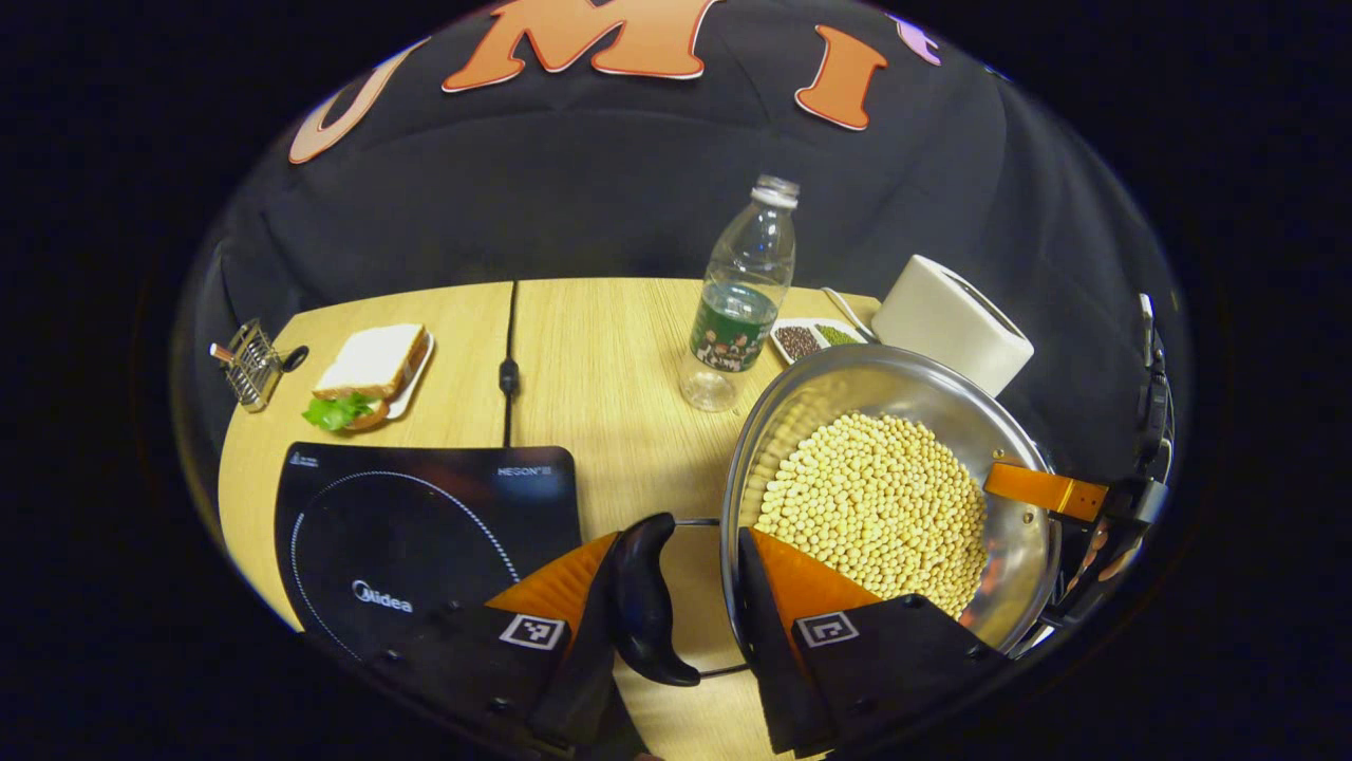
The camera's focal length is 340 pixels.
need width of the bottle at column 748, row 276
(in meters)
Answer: 0.060 m
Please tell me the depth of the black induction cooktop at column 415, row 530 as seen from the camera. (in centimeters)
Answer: 14.3 cm
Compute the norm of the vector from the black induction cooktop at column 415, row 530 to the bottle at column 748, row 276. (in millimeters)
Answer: 293 mm
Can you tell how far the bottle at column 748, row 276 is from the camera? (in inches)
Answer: 8.6 in
